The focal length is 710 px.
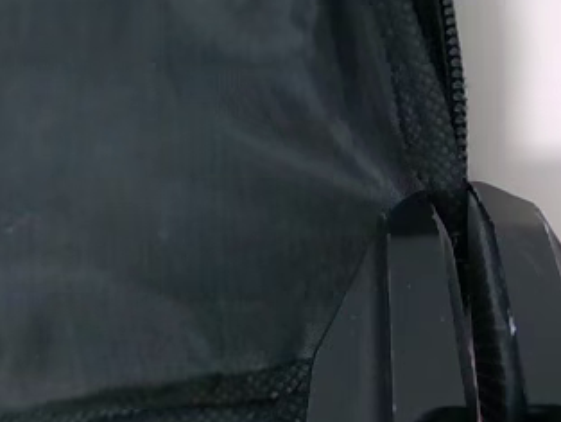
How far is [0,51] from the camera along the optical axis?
15.8cm

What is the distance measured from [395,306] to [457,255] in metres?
0.018

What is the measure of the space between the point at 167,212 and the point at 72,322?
0.078 feet

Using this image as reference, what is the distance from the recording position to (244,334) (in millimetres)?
108

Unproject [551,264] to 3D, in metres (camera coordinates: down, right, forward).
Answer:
(0.006, 0.028, 0.071)

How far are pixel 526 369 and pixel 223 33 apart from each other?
8.3 cm

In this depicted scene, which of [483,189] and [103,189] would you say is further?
[103,189]

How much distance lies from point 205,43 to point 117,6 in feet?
0.087

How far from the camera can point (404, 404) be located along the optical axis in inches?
2.43

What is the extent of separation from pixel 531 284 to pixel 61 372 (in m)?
0.081

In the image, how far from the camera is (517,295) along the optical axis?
0.069 metres

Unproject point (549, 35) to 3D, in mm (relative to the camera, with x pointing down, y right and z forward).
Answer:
(-29, 44, 111)

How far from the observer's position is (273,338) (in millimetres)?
106

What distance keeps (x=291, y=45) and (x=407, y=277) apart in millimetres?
55

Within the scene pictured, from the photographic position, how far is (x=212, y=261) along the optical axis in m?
0.114

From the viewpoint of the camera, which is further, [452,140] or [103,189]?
[103,189]

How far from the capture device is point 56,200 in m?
0.135

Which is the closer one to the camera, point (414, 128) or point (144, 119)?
point (414, 128)

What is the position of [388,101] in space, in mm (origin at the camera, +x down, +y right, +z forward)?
(-16, 16, 101)

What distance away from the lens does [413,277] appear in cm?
7.2

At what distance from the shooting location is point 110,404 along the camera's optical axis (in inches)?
4.50
